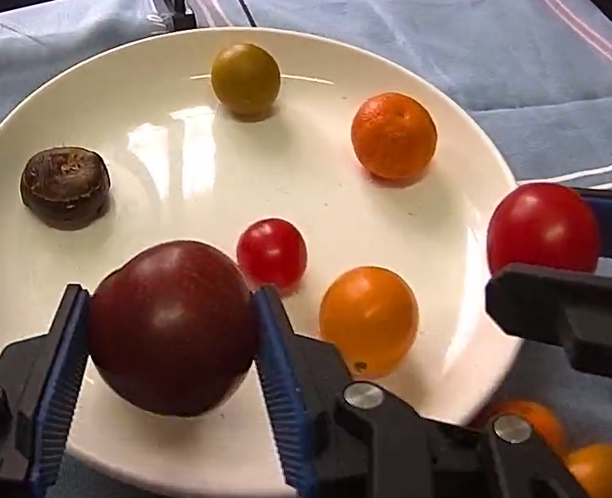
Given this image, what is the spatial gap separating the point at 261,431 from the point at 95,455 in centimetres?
6.1

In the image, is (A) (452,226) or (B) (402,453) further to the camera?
(A) (452,226)

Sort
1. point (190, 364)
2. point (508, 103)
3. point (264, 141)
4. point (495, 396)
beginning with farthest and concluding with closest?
point (508, 103) → point (264, 141) → point (495, 396) → point (190, 364)

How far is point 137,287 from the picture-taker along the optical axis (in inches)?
4.06

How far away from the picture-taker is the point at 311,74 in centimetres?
29.0

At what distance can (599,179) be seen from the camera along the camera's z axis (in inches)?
11.67

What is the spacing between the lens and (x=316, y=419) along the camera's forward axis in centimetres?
8.2

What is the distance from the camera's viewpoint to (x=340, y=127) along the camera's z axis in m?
0.281

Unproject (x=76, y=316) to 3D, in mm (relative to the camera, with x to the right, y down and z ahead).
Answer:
(-48, 16, 100)

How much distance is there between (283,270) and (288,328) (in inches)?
3.66

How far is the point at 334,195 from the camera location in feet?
0.826

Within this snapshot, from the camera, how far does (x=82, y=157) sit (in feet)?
0.710

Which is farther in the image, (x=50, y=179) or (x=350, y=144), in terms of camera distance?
(x=350, y=144)

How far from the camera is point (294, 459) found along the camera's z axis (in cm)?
8.4

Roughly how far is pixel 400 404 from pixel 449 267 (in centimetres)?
15.5

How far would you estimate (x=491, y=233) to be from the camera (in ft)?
0.389

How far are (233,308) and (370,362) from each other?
8.5 cm

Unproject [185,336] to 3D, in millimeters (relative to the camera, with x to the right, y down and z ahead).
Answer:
(-24, 18, 101)

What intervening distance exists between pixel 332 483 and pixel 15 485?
1.86 inches

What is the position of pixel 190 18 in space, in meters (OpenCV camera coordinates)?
(-0.076, -0.159, 0.320)

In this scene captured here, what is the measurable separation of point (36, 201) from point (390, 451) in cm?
19.1

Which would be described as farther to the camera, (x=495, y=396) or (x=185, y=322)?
(x=495, y=396)

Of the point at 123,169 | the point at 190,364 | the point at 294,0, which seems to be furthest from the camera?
the point at 294,0
